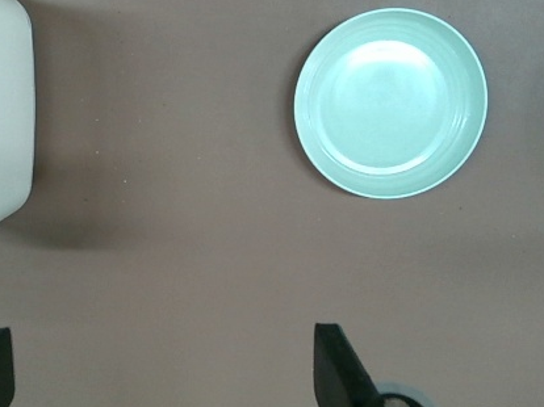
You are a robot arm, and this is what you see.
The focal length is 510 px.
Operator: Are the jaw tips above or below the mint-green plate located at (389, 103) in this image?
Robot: Below
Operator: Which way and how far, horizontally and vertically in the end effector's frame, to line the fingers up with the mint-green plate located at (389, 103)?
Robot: 0.214 metres right, 0.073 metres up
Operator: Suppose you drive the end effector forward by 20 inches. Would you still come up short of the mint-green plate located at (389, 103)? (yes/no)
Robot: No
